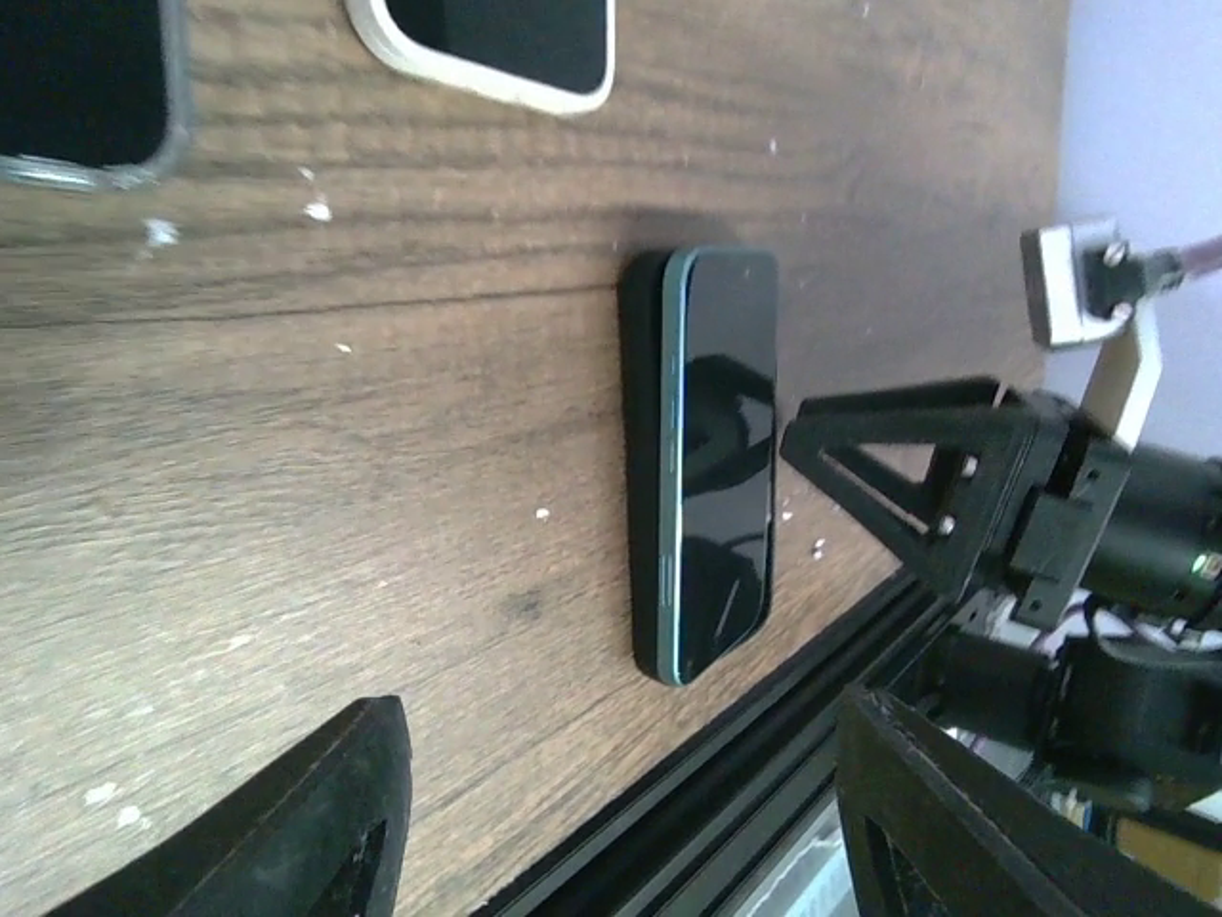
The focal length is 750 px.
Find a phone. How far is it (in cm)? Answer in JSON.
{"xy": [697, 306], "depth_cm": 23.6}
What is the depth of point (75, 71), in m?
0.12
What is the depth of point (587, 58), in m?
0.20
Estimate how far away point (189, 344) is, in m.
0.15
